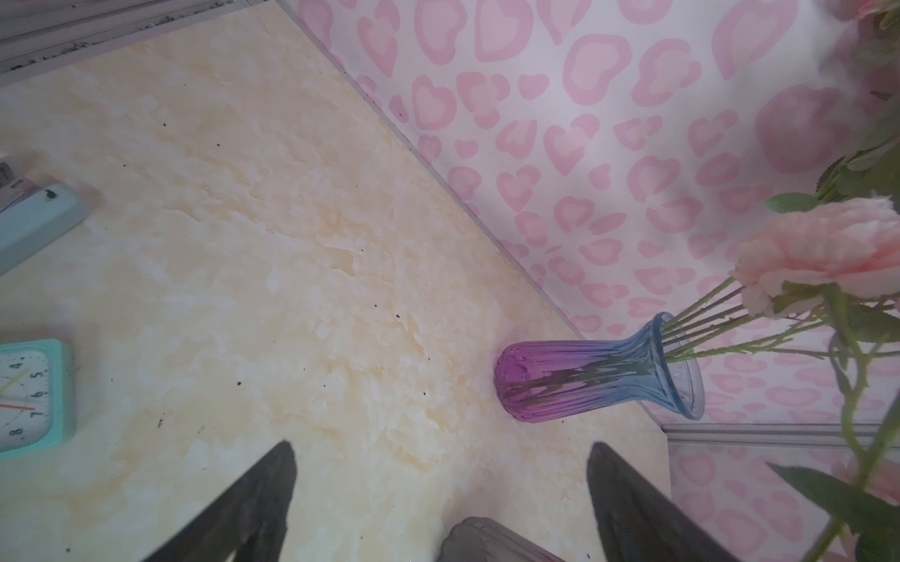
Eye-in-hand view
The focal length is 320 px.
How much reach is still needed along the approach axis to get level with the purple-blue vase @ <554, 379>?
Answer: Approximately 24.0 centimetres.
In your own frame, how far and which ways do you need to move to touch the flower @ <798, 239>?
Answer: Right 16.2 centimetres, then up 4.1 centimetres, then forward 6.9 centimetres.
Does the purple-blue vase @ <554, 379> lie left or right of the jaws?
Answer: Right.
